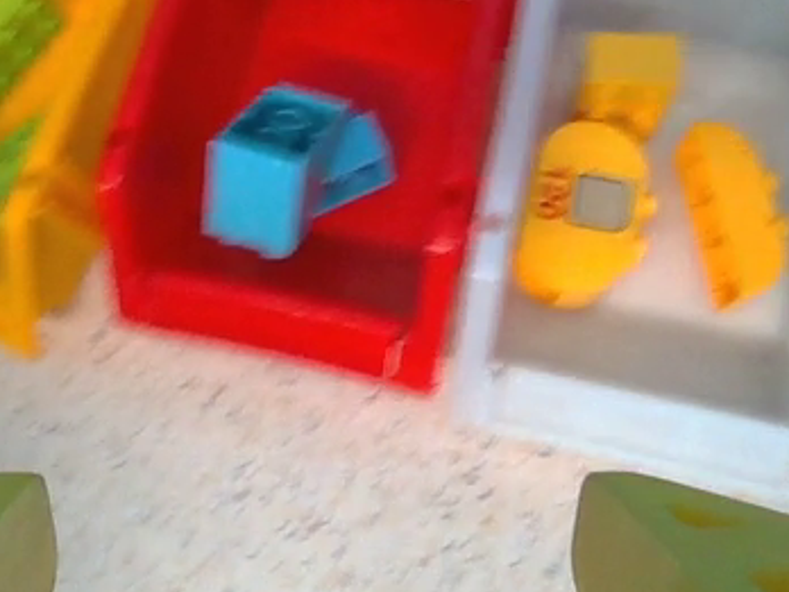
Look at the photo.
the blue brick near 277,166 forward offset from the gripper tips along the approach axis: 7.7 inches
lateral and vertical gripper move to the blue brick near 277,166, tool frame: 0.4 inches left and 2.0 inches down
